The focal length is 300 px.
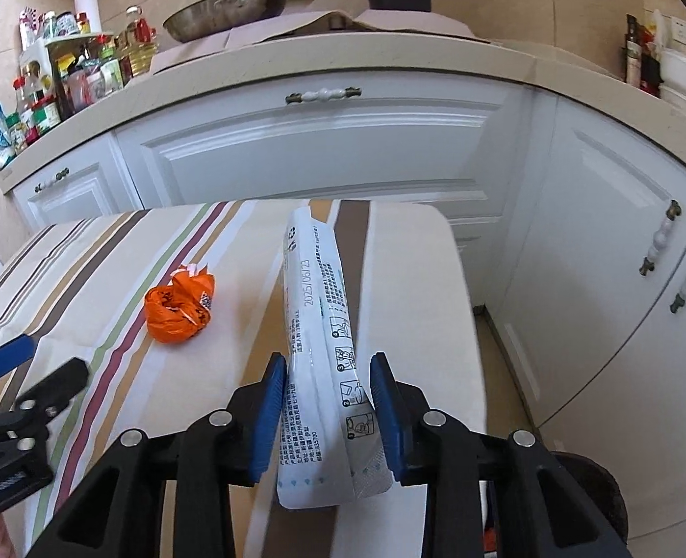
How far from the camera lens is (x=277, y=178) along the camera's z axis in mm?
516

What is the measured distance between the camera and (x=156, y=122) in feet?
1.31

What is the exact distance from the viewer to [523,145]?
1.639ft

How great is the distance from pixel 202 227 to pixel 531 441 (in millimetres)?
309

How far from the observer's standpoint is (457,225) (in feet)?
2.08

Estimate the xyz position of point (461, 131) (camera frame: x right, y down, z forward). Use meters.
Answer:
(0.220, -0.272, 0.481)

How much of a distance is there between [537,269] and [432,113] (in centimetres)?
38.8

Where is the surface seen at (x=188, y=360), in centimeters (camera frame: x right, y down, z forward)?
(-9.5, 5.0, 16.4)

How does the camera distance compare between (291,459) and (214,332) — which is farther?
(214,332)

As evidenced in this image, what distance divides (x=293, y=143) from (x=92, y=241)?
0.35 m

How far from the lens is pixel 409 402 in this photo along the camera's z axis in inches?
3.43

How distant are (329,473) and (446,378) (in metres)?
0.09

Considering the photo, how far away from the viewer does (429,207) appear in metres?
0.28

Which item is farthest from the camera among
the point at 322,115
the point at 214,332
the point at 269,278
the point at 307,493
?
the point at 322,115

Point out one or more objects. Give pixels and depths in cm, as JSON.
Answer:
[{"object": "striped worktop", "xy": [402, 289], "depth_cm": 20.1}]

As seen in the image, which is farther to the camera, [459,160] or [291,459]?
[459,160]

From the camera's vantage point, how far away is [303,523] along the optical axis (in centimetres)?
9.8

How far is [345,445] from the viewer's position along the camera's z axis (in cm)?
9.4
